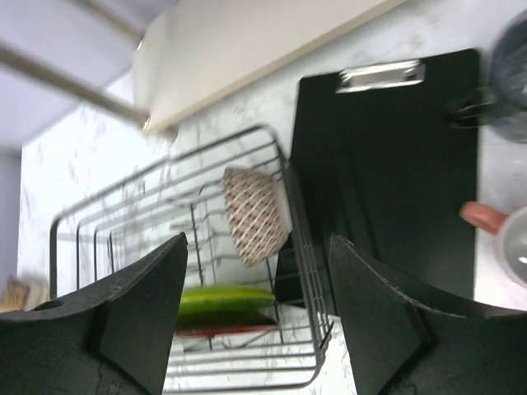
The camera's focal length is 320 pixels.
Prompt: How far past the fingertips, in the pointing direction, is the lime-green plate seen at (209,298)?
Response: 0.045 meters

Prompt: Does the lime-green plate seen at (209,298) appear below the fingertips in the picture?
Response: yes

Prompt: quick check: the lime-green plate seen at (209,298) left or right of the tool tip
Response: left

